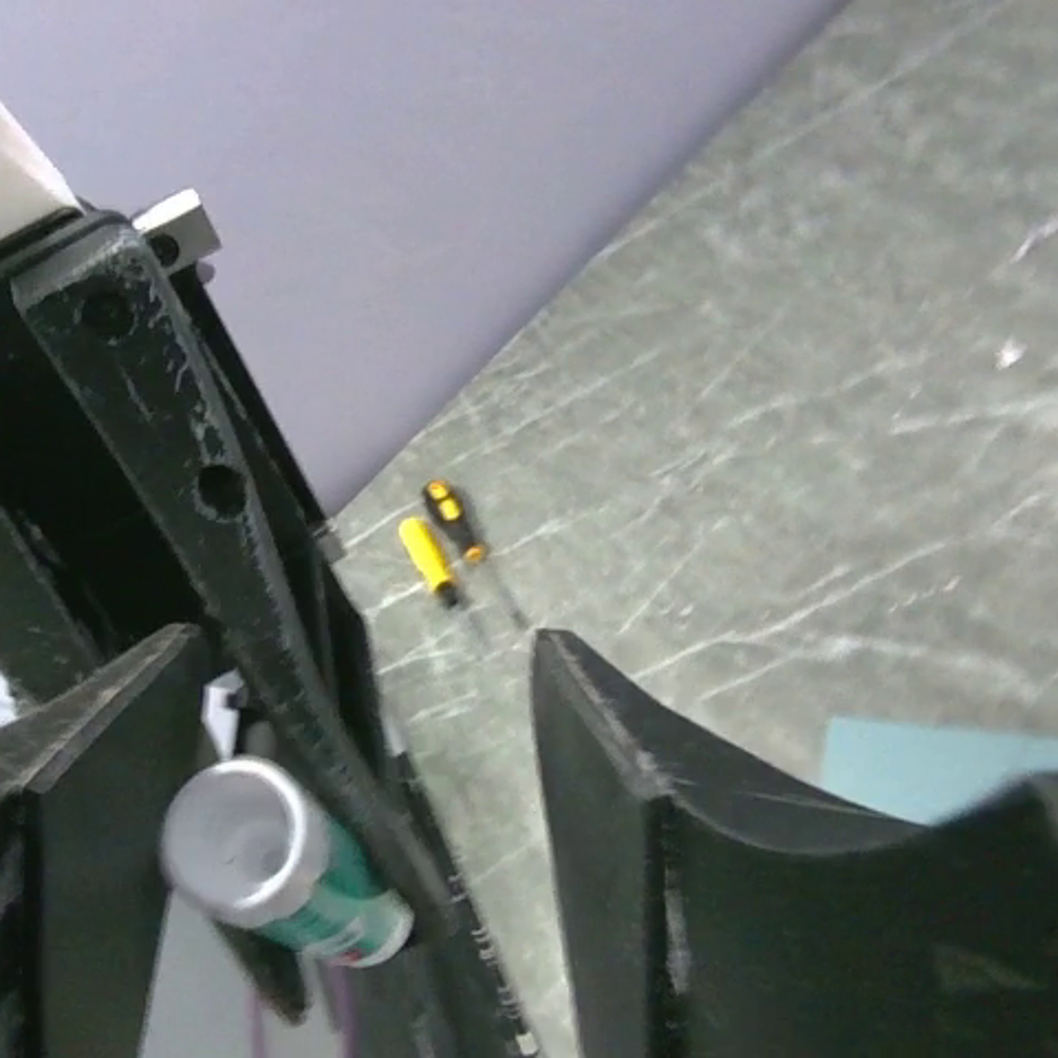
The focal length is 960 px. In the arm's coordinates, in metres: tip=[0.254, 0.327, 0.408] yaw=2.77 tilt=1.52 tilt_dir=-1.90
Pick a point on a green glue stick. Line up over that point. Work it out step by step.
Green glue stick: at (258, 858)
Going straight down, the gripper lands at: (1011, 1002)
Gap right in the picture ≈ -0.012 m
Gap up in the picture ≈ -0.034 m, ignoring height (the point only appears above the landing spot because of the viewpoint)
Picture right, in the arm's axes = (cos(yaw), sin(yaw)) = (cos(2.77), sin(2.77)) = (-0.932, 0.363)
Picture up, in the arm's axes = (-sin(yaw), cos(yaw)) = (-0.363, -0.932)
Move = gap right * picture right + gap up * picture up = -0.012 * (-0.932, 0.363) + (-0.034) * (-0.363, -0.932) = (0.024, 0.027) m
Goal = tip + move = (0.254, 0.327) + (0.024, 0.027) = (0.278, 0.354) m
Distance to move = sqrt(0.024^2 + 0.027^2) = 0.036 m
Lined up before the move (within 0.02 m)? 0.036 >= 0.02, so no
